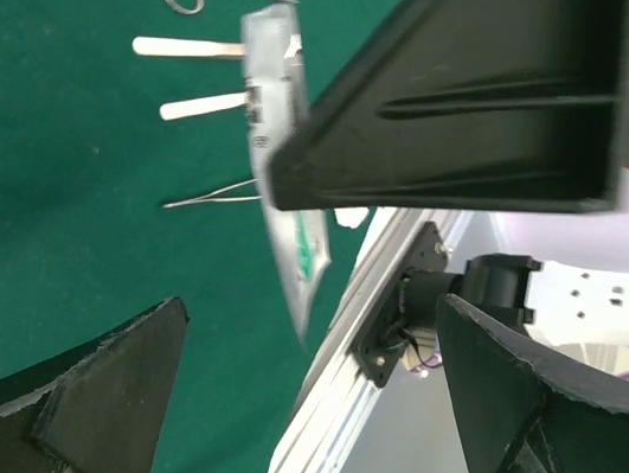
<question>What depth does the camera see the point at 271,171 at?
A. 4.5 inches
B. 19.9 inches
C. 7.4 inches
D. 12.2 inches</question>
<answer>A</answer>
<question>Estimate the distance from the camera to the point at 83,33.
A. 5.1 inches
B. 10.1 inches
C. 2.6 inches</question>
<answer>B</answer>
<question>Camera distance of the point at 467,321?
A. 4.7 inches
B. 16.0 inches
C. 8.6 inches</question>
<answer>A</answer>
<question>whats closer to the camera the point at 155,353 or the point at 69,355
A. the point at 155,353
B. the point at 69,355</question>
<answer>B</answer>
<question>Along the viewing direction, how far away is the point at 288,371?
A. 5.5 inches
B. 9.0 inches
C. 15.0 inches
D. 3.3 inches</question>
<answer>C</answer>
